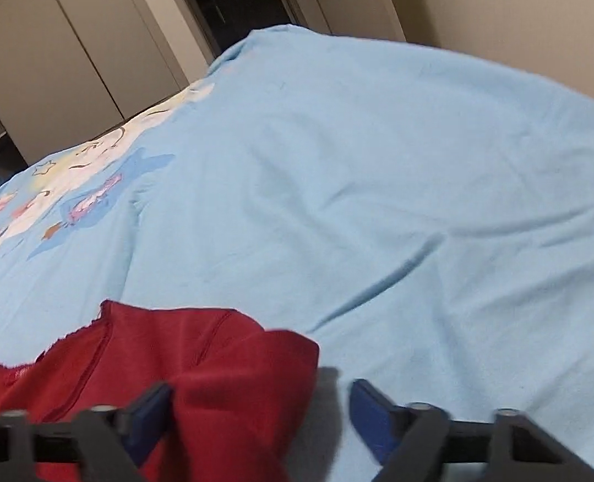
For this image, determine the depth of the surface at (459, 362).
A) 6.7 centimetres B) 1.6 centimetres C) 3.2 centimetres D) 13.7 centimetres
Answer:
D
The surface at (281, 283) is how far from the surface at (117, 33)?
A) 280.0 centimetres B) 130.8 centimetres C) 61.1 centimetres
Answer:
A
What's the distance from my viewpoint to the surface at (60, 113)?
A) 250.5 centimetres B) 45.9 centimetres C) 80.8 centimetres D) 142.3 centimetres
Answer:
A
Which of the two, the surface at (281, 283) or the surface at (106, 233), is further from the camera?
A) the surface at (281, 283) B) the surface at (106, 233)
Answer:
B
What distance is the surface at (575, 121) from the camera at?
A) 10.7 centimetres B) 43.3 centimetres C) 21.5 centimetres D) 87.3 centimetres
Answer:
C
Which has the lower depth value, the surface at (117, 33) or the surface at (361, 185)?
A) the surface at (361, 185) B) the surface at (117, 33)
Answer:
A
Distance, the surface at (106, 233) to the surface at (575, 121)?
A) 15.8 centimetres B) 9.6 centimetres C) 43.4 centimetres D) 26.2 centimetres
Answer:
C
